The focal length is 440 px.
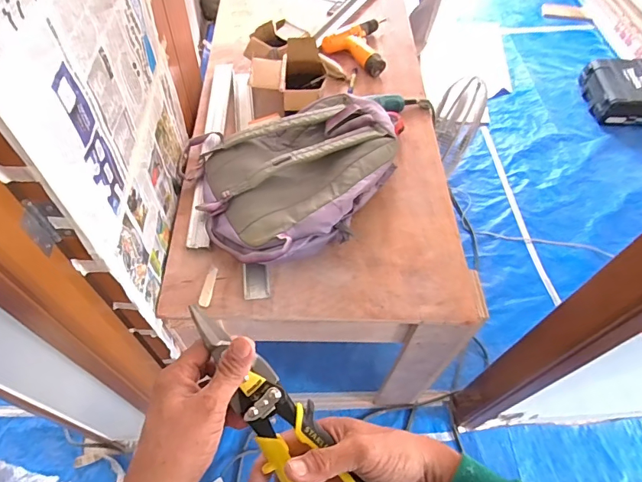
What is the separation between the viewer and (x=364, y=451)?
0.367 m

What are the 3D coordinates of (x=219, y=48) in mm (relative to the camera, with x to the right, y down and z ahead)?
(-296, -553, 1239)

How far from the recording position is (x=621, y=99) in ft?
6.491

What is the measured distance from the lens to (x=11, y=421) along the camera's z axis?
129.6 centimetres

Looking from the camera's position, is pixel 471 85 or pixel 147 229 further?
pixel 471 85

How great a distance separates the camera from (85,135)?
53.5 cm

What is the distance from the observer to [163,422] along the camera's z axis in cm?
33.1

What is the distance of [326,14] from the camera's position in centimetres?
134.4

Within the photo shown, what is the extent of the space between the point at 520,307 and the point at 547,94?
112.6 cm

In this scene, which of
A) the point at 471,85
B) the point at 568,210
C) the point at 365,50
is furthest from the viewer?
the point at 568,210

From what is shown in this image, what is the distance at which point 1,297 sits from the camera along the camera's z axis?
469mm

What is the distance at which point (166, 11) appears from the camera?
2.975ft

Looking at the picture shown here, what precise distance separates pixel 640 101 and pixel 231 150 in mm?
1838

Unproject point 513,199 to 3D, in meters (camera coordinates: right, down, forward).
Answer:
(0.769, -0.167, 1.875)

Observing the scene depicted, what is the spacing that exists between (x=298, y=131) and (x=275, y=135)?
0.179 ft

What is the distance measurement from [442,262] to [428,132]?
1.180ft

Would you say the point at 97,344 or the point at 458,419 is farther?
the point at 458,419

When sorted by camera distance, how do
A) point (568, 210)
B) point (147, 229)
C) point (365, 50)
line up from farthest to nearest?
point (568, 210)
point (365, 50)
point (147, 229)

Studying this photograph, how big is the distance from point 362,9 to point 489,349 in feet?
3.820

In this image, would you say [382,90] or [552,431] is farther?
[552,431]

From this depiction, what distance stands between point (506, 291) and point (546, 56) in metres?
1.341

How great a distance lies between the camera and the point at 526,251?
1726 mm

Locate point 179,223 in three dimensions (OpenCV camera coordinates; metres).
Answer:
(-0.308, -0.038, 0.913)
